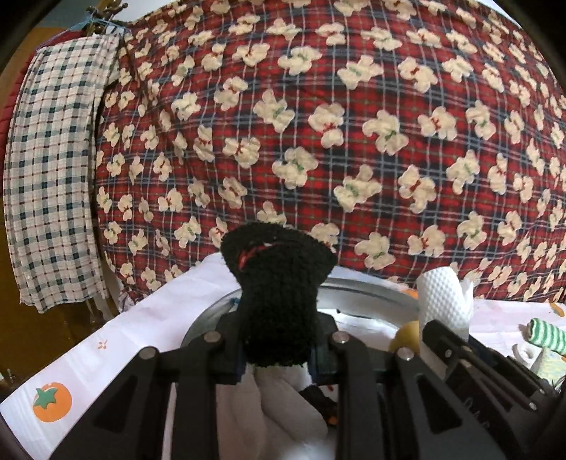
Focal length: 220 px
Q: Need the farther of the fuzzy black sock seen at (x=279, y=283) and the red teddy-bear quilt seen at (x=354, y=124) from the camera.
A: red teddy-bear quilt
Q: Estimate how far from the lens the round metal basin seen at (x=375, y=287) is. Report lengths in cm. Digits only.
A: 25.8
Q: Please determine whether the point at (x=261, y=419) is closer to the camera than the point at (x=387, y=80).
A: Yes.
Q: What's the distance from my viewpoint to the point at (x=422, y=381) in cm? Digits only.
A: 5.0
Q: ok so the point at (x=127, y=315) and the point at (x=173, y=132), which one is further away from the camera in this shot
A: point at (x=173, y=132)
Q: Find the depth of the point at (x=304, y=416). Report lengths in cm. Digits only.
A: 11.8
